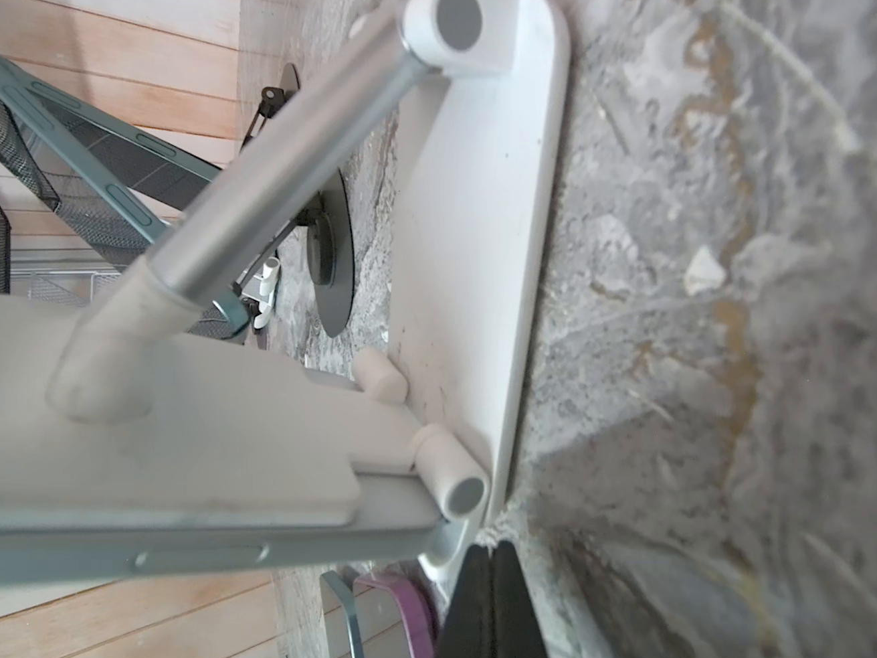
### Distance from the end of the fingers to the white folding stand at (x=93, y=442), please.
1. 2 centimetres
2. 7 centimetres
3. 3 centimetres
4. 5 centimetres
2. 7 centimetres

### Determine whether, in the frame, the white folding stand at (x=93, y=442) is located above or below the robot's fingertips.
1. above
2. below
1. above

